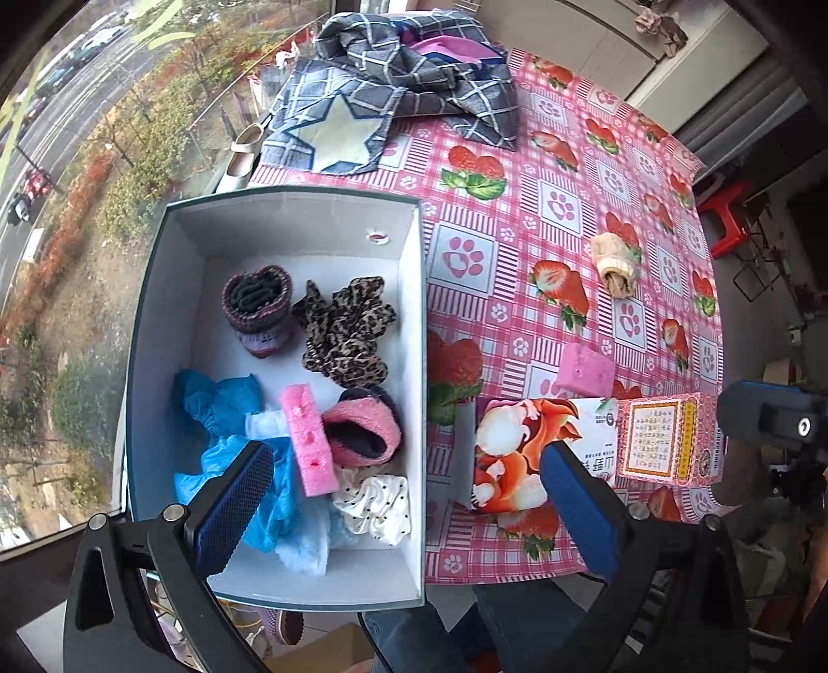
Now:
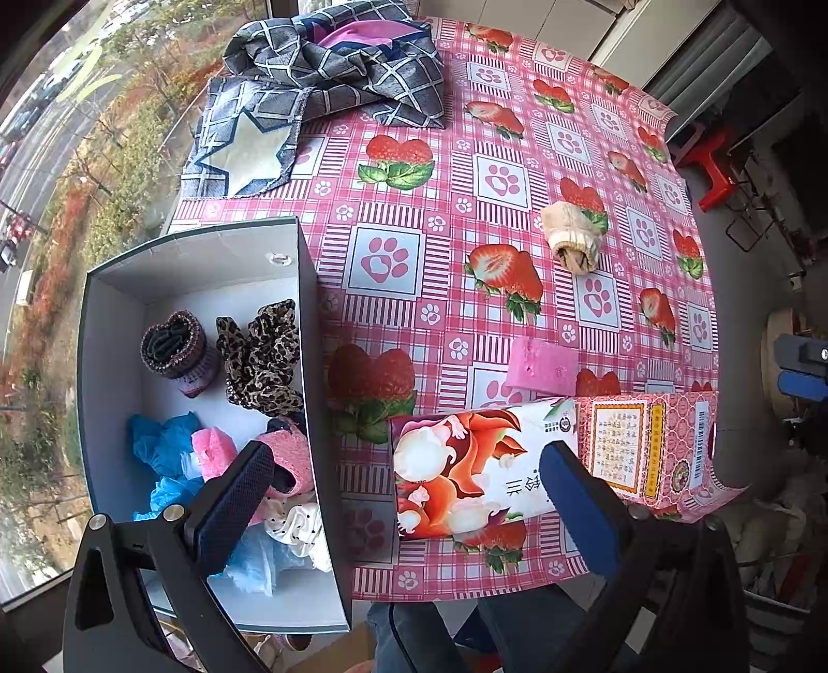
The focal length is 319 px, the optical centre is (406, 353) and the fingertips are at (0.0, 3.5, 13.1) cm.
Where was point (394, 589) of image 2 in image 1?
[440, 572]
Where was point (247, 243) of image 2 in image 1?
[354, 213]
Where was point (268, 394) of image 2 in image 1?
[364, 359]
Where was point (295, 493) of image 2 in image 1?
[383, 459]
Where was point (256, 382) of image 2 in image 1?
[342, 349]
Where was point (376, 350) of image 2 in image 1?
[451, 337]
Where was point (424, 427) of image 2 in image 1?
[506, 406]
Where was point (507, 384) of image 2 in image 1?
[557, 383]
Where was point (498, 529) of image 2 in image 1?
[536, 518]
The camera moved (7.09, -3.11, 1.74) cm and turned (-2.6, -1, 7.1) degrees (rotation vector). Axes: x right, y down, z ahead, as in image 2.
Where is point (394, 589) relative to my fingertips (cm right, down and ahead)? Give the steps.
In image 1: (440, 572)
Lens distortion: too large to triangulate
Depth by eye ≈ 23.4 cm
Right of the camera ≈ -1.1 cm
Down from the camera ≈ 21.7 cm
From the fingertips = (right, down, depth) - fingertips = (-1.1, 21.7, 23.4) - (0.0, 3.5, 13.1) = (-1.1, 18.2, 10.3) cm
Would the fingertips close on that exact spot? no
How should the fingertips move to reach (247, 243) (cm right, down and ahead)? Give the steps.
In image 1: (354, 213)
Lens distortion: too large to triangulate
Depth by eye ≈ 20.7 cm
Right of the camera ≈ -11.9 cm
Down from the camera ≈ -8.2 cm
From the fingertips = (right, down, depth) - fingertips = (-11.9, -8.2, 20.7) - (0.0, 3.5, 13.1) = (-11.9, -11.7, 7.6) cm
Would the fingertips close on that exact spot? no
